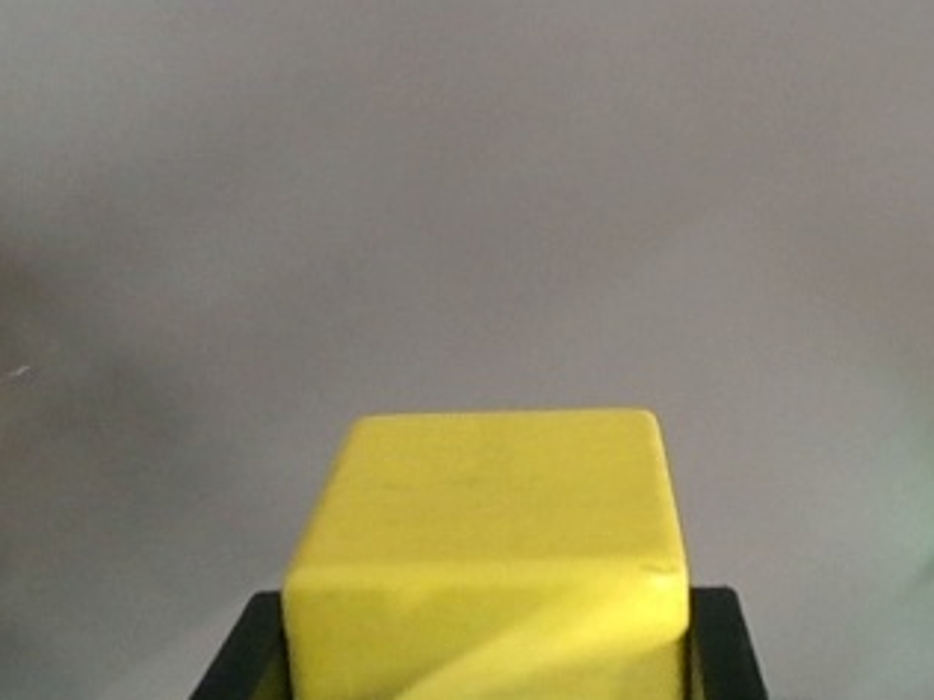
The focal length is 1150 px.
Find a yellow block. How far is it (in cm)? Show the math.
Pixel: (486, 586)
Edge pixels: (292, 657), (682, 648)
Apparent size = sqrt((682 - 292)^2 + (657 - 648)^2) = 390 px
Actual size: about 4.7 cm
Depth = focal length * actual size / apparent size = 1150 * 4.7 / 390 = 13.9 cm
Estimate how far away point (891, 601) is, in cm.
65.4
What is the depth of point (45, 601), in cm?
55.9
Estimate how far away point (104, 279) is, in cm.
49.8
